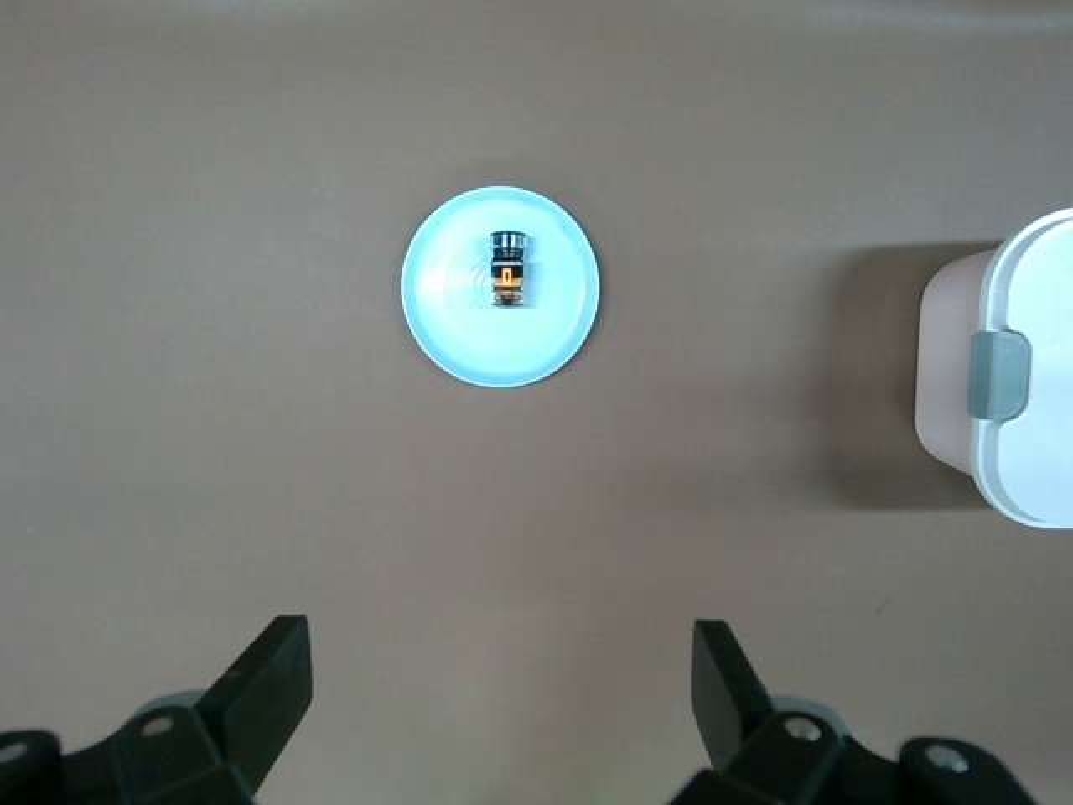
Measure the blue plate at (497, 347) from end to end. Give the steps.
Physical size ≈ 18.6 cm
Endpoints: (499, 186), (499, 386)
Size in pixels = 386 - 186 = 200 px
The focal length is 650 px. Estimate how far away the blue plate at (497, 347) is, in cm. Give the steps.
Distance from the camera = focal length · physical size / size in pixels = 650 · 18.6 / 200 = 60.5 cm
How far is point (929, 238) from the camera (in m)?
0.607
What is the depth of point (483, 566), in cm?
66.3
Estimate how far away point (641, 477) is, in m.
0.646
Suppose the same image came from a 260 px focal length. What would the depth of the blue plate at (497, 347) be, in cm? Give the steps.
Distance from the camera = focal length · physical size / size in pixels = 260 · 18.6 / 200 = 24.2 cm
